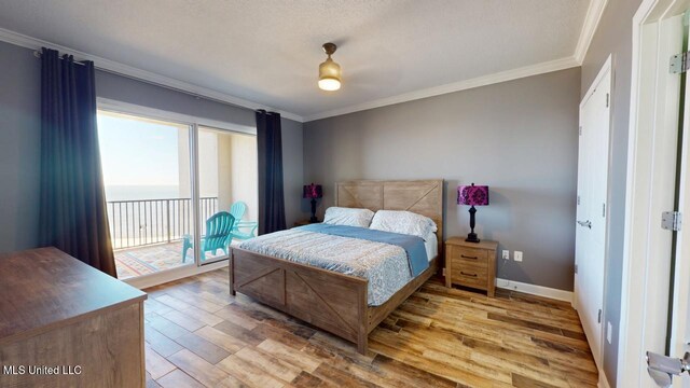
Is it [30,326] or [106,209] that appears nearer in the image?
[30,326]

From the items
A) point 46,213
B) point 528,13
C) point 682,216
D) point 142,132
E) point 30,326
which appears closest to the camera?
point 30,326

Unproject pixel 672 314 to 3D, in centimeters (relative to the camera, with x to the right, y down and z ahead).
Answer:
(141, 52, 110)

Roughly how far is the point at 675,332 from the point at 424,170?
2820 millimetres

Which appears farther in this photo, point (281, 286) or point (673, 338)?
point (281, 286)

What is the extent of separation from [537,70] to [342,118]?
2.78 meters

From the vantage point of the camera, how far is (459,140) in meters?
3.40

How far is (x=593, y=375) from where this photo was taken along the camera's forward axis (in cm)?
173

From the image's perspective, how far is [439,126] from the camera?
3549 mm

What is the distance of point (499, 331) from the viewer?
225cm

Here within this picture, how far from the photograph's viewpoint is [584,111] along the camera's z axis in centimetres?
241

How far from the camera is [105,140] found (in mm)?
3582

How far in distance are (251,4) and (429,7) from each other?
1.32 metres

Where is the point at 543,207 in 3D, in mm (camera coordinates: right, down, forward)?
(2246, 152, 2898)

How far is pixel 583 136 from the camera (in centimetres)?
243

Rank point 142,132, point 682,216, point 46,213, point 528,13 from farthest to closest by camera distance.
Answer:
point 142,132 > point 46,213 > point 528,13 > point 682,216

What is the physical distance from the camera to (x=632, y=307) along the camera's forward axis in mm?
1219

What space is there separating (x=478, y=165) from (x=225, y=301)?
11.3ft

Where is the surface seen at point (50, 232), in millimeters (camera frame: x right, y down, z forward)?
(-2787, 362, 2426)

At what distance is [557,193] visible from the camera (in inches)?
111

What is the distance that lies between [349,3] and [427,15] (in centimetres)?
63

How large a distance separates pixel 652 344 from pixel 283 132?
4772 millimetres

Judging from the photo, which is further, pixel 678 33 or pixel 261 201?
pixel 261 201
